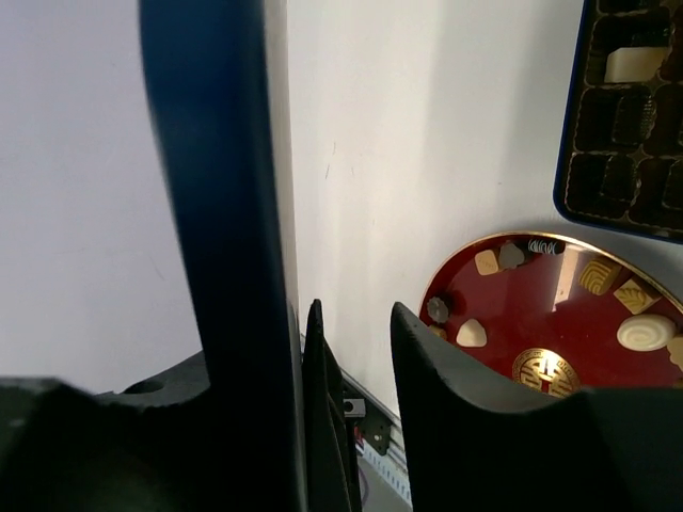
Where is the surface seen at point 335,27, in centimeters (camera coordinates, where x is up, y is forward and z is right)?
(30.9, 56.1, -1.0)

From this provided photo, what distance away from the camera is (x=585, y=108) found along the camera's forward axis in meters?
0.284

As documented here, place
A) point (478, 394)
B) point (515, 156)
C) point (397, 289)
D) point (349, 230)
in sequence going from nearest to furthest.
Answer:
point (478, 394)
point (515, 156)
point (397, 289)
point (349, 230)

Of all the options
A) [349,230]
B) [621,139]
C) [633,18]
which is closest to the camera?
[633,18]

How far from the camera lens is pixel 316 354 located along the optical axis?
0.533 feet

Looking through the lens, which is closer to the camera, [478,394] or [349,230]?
[478,394]

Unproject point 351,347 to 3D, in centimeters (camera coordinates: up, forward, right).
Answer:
(-14.8, 67.6, 1.4)

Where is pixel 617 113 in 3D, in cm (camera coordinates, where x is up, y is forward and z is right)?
(9.9, 28.7, 19.0)

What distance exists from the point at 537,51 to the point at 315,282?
493 mm

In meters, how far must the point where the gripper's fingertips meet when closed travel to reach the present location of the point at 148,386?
0.083

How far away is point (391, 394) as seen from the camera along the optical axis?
609 mm

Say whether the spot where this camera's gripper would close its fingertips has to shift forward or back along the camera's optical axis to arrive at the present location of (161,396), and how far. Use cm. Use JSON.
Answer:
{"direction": "back", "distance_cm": 8.5}

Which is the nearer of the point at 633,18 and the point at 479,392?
the point at 479,392

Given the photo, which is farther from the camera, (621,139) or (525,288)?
(525,288)

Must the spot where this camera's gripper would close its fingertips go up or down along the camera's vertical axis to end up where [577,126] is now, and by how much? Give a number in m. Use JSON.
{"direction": "up", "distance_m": 0.108}

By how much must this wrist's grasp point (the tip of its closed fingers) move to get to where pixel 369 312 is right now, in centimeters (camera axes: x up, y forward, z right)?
(-6.5, 46.6, 4.2)

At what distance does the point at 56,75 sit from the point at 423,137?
53.4cm

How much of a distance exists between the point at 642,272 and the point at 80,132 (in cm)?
73.2

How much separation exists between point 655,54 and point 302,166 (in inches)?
20.12

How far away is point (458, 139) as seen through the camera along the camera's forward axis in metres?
0.430

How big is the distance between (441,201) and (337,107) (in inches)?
8.95

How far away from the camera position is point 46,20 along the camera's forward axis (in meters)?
0.572

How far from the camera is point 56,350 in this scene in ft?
2.331

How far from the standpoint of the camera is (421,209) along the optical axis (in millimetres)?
493

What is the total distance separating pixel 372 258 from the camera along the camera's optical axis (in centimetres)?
58.5

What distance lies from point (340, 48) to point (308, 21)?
9.5 cm

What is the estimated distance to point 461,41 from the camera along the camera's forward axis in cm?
40.6
